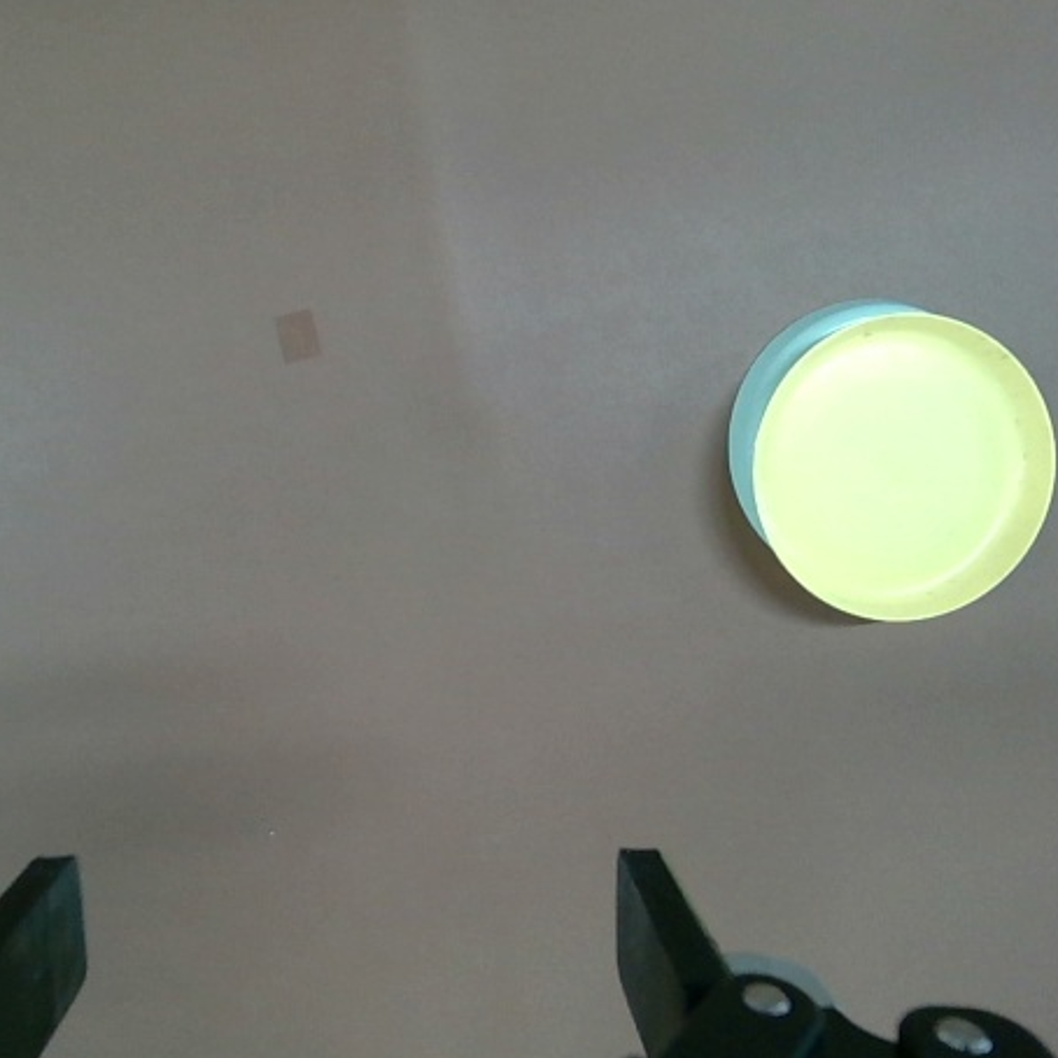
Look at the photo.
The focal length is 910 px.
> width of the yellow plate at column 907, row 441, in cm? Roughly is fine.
19
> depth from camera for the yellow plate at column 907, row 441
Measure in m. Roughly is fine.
0.56
